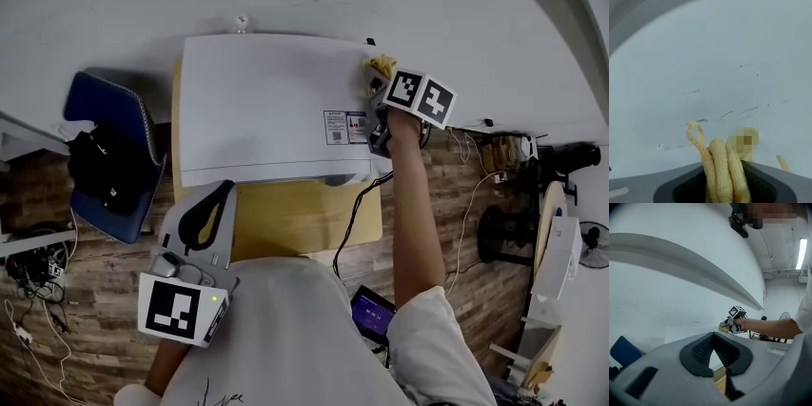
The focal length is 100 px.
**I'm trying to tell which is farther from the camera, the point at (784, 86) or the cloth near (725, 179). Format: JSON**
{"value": "point at (784, 86)"}

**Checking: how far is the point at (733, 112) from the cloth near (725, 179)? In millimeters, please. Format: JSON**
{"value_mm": 247}

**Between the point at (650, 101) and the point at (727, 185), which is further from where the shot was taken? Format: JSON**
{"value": "point at (650, 101)"}

